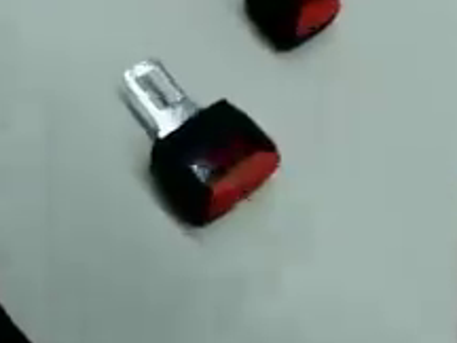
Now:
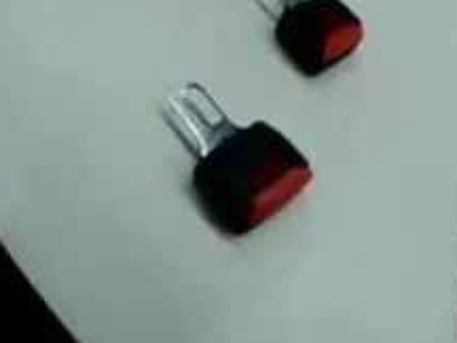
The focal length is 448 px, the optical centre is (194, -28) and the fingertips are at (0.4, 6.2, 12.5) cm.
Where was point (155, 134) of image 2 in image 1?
[111, 115]
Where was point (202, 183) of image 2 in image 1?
[158, 168]
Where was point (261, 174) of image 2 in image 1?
[223, 158]
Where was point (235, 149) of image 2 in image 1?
[196, 130]
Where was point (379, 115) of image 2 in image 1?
[355, 92]
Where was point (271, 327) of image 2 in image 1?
[236, 318]
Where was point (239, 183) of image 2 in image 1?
[199, 168]
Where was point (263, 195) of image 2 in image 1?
[225, 182]
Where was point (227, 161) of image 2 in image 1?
[187, 145]
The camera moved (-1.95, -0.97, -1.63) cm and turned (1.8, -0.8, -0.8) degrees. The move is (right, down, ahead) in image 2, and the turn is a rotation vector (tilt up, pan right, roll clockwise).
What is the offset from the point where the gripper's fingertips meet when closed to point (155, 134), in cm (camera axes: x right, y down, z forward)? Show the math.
In image 1: (111, 115)
Lens distortion: small
With the camera's turn undone = (111, 115) rotated by (-1.8, 0.8, 0.8) degrees = (115, 129)
Shift in x = 115 - 155 = -40 px
Pixels from centre = 115 - 194 = -79 px
Depth = (focal length * move right - pixels from centre * move ahead) / shift = (448 * (-1.95) - (-79) * (-1.63)) / (-40) = (-873.6 - 128.77) / (-40) = -1002.37 / (-40) = 25.1 cm
Right of the camera: about -2.3 cm
Down from the camera: about 9.5 cm
From the fingertips = (right, down, depth) - fingertips = (-2.3, 9.5, 25.1) - (0.4, 6.2, 12.5) = (-2.7, 3.3, 12.6) cm
Between the fingers? no
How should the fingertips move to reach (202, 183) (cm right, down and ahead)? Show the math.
In image 1: (158, 168)
Lens distortion: too large to triangulate
Depth: about 21.4 cm
Right of the camera: about 0.4 cm
Down from the camera: about 10.9 cm
From the fingertips = (right, down, depth) - fingertips = (0.4, 10.9, 21.4) - (0.4, 6.2, 12.5) = (0.0, 4.7, 8.9) cm
Between the fingers? no
